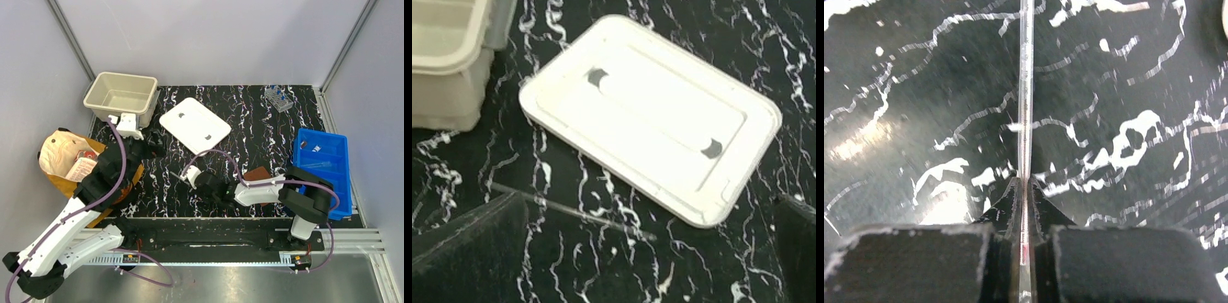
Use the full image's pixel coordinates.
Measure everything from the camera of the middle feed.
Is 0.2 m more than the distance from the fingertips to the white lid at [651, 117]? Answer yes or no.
no
